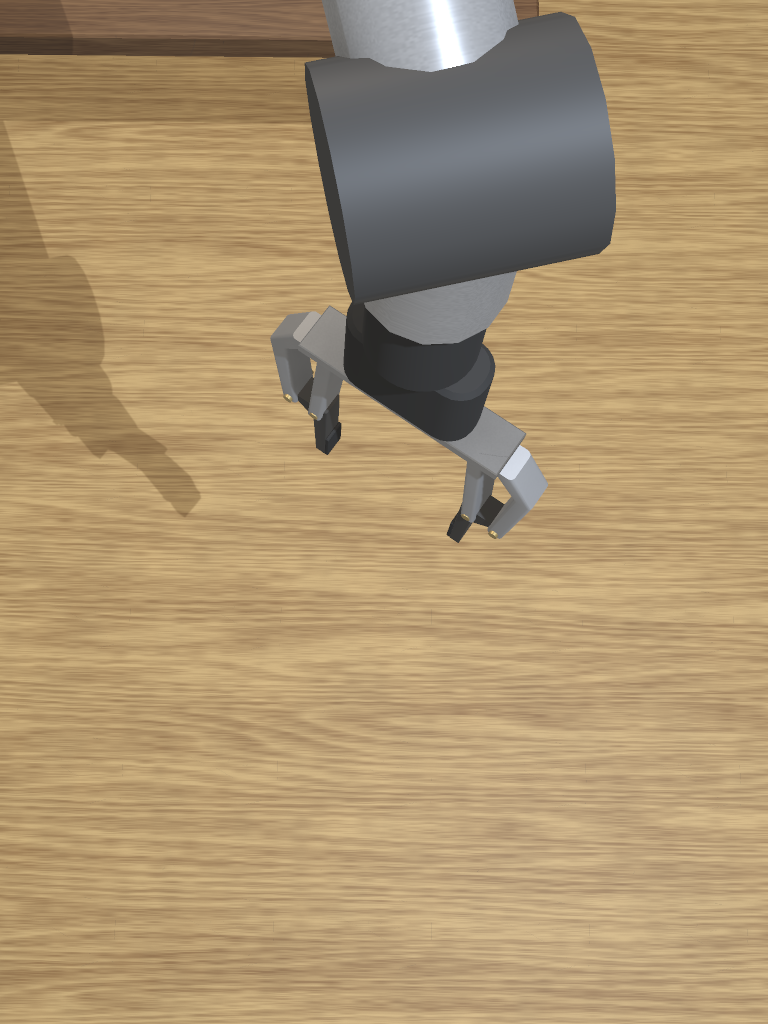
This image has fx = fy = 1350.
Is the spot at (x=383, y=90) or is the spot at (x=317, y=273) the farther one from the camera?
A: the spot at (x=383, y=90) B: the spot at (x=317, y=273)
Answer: B: the spot at (x=317, y=273)
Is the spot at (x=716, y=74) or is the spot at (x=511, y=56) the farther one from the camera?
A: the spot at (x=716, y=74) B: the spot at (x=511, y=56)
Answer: A: the spot at (x=716, y=74)
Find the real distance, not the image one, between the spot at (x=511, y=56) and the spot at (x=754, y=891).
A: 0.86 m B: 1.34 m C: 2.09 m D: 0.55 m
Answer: B: 1.34 m
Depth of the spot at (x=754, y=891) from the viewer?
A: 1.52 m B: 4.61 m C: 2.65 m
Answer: A: 1.52 m
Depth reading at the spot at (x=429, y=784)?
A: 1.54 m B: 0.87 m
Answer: A: 1.54 m
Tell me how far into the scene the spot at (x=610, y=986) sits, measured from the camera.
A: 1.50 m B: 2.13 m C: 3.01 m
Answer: A: 1.50 m
